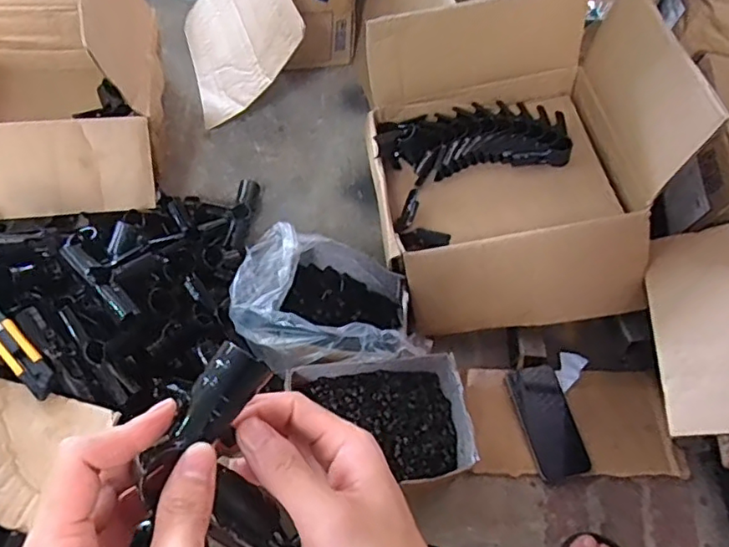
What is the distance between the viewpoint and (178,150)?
974 mm

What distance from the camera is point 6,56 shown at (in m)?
0.965

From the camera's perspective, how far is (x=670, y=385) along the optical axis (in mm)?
672

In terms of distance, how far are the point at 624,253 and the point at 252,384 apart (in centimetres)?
60.3

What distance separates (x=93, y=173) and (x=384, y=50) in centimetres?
45.2

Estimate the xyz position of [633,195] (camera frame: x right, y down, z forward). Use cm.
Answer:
(35.5, -10.4, 78.8)

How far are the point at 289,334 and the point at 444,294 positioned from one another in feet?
0.727

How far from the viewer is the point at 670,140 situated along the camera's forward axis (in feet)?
2.339

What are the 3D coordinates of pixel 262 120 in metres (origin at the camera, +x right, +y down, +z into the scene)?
(-0.185, -0.278, 1.029)

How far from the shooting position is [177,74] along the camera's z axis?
3.543 feet

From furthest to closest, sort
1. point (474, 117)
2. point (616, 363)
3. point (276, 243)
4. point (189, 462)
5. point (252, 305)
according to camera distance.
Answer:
point (474, 117), point (616, 363), point (276, 243), point (252, 305), point (189, 462)

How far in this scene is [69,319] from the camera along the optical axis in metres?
0.641

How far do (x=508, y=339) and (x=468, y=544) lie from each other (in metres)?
0.281

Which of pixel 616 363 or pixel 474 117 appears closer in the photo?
pixel 616 363

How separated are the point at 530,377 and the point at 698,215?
0.314 m

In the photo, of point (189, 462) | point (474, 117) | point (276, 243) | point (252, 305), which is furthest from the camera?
point (474, 117)

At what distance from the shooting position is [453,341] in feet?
2.766

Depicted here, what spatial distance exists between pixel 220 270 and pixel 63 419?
0.263 m

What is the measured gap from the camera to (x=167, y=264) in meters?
0.716

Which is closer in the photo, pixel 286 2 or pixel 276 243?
pixel 276 243

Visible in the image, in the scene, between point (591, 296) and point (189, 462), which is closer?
point (189, 462)

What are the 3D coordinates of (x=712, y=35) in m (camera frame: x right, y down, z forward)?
(0.508, -0.349, 0.877)

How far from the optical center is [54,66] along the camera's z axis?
1.013 metres
